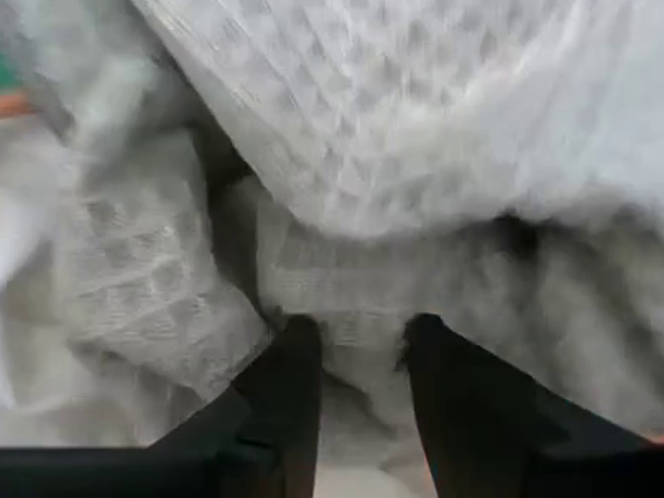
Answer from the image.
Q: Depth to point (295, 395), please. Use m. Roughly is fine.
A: 0.07 m.
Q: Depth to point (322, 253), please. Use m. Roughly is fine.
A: 0.11 m.
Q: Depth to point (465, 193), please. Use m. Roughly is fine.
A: 0.09 m.
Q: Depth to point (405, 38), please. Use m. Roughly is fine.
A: 0.09 m.
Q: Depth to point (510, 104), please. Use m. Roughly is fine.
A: 0.09 m.
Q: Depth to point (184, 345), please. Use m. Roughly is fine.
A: 0.10 m.
